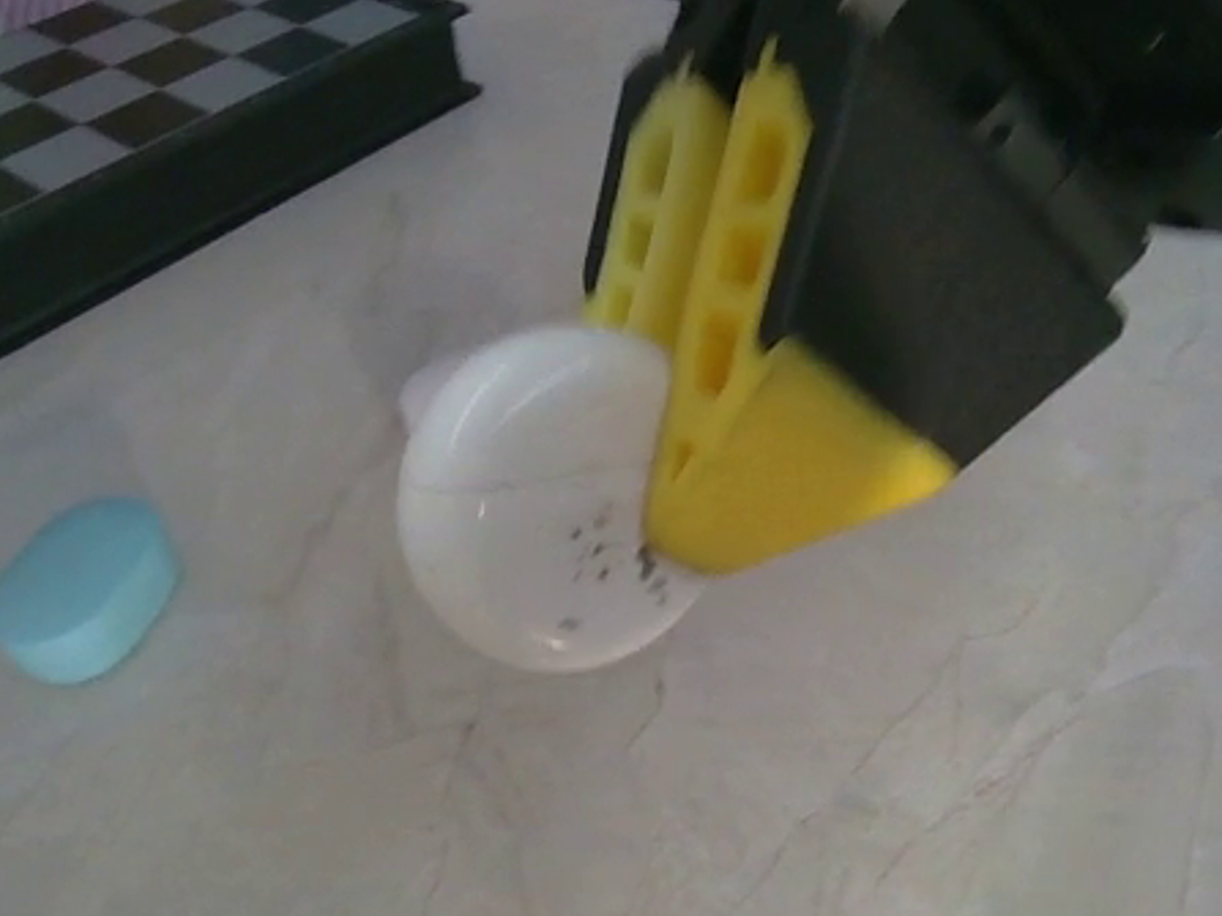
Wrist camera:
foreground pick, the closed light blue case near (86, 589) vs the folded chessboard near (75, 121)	closed light blue case
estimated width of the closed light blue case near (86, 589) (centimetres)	5.8
